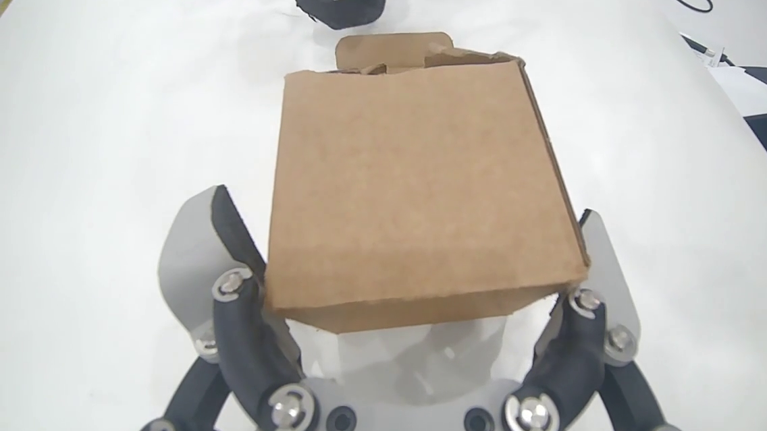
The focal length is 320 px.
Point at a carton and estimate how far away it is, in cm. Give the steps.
Position in the image: (410, 173)
Edges: (273, 192), (557, 163)
Apparent span = sqrt((557 - 273)^2 + (192 - 163)^2) = 285 px
Real span: about 8.1 cm
Depth = focal length * real span / apparent span = 320 * 8.1 / 285 = 9.1 cm
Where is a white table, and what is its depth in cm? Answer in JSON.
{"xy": [135, 119], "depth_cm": 20.5}
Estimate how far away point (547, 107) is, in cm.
20.7
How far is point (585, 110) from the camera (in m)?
0.206
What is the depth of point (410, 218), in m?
0.084
